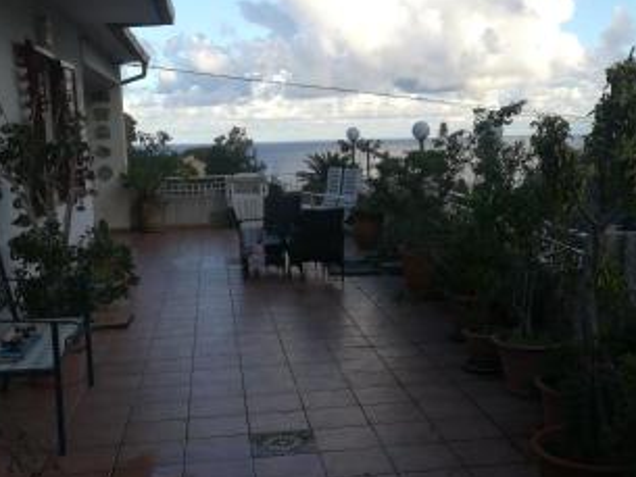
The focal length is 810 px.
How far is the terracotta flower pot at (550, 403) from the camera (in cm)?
365.9
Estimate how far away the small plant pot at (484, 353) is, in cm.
513.3
